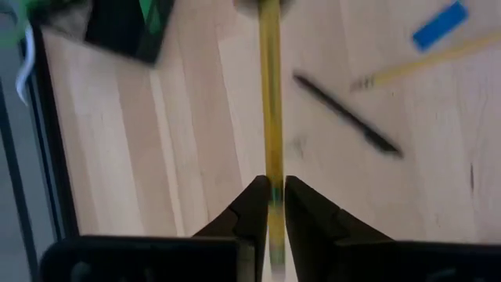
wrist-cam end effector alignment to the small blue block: 18.6 centimetres right, 8.9 centimetres up
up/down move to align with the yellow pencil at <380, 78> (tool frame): 2.9 centimetres up
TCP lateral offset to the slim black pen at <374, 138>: 11.8 centimetres right
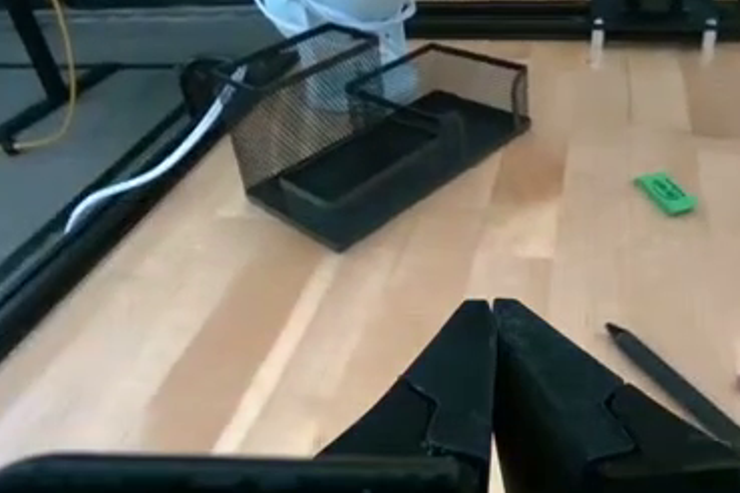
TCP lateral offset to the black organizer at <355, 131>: 6.8 centimetres left
